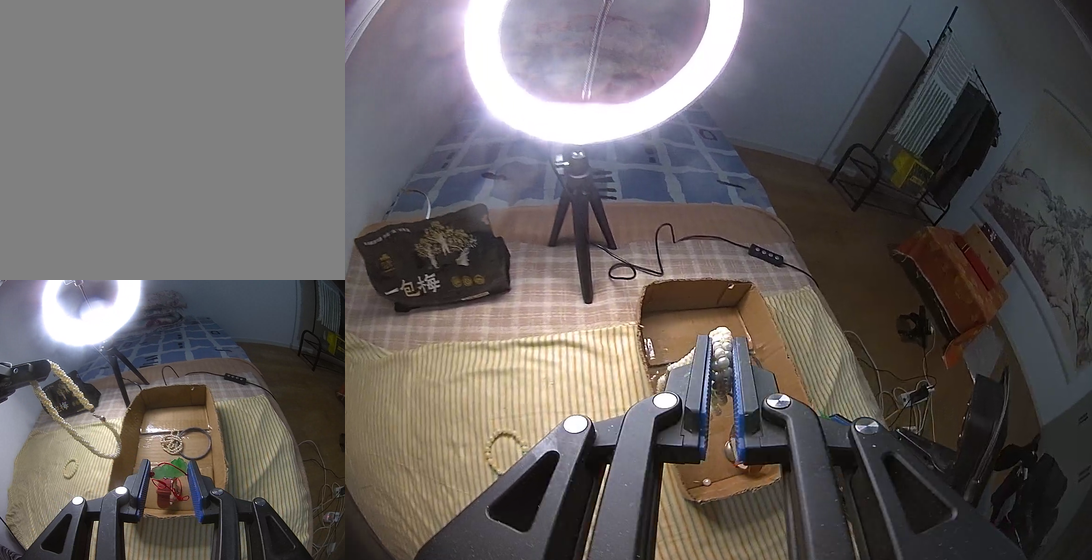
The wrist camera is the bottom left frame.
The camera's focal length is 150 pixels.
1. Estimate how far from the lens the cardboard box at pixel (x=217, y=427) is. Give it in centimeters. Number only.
24.6
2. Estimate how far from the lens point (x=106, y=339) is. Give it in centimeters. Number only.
32.0
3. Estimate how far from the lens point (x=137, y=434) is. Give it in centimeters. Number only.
31.8
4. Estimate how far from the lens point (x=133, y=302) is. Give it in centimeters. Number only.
23.8
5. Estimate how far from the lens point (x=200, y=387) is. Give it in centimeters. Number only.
32.2
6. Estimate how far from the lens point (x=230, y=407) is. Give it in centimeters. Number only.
34.0
